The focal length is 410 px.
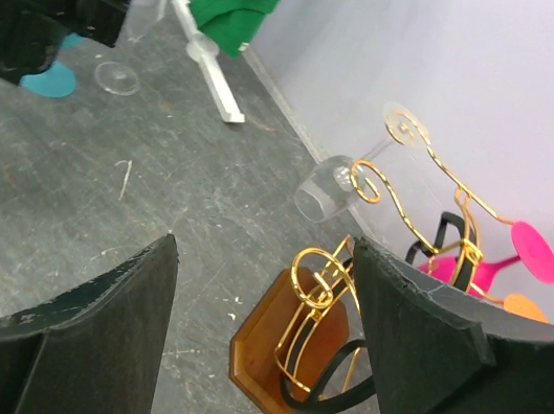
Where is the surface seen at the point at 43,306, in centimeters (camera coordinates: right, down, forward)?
(-4.8, 2.1, 8.3)

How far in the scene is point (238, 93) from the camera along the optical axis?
784 mm

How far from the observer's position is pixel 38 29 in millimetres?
305

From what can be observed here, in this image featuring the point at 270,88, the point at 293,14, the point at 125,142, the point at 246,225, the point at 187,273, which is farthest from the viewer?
the point at 270,88

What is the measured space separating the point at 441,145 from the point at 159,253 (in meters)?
0.622

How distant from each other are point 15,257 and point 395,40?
2.029 ft

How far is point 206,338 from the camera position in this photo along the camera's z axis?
19.41 inches

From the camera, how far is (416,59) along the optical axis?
64.9 centimetres

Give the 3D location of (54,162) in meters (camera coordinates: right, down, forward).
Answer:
(-0.275, -0.055, 0.497)

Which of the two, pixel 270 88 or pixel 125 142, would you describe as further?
pixel 270 88

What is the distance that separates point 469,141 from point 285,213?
0.308m

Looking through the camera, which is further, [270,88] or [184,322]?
[270,88]

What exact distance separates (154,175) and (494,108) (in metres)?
0.501

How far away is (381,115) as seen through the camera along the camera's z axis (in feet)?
2.325

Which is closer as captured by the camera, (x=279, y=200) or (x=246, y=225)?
(x=246, y=225)

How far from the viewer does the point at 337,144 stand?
2.561 feet

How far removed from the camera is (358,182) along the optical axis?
14.33 inches

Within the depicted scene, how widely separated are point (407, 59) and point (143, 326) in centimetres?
66.1

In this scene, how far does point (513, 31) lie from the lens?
0.558 meters

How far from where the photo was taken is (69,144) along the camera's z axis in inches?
20.53

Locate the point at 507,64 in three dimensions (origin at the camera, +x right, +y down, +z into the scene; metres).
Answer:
(0.323, -0.201, 0.572)

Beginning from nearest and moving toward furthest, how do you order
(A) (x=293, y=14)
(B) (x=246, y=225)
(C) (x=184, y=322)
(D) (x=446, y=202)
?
(C) (x=184, y=322) → (B) (x=246, y=225) → (D) (x=446, y=202) → (A) (x=293, y=14)

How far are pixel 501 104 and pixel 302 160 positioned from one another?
13.55 inches
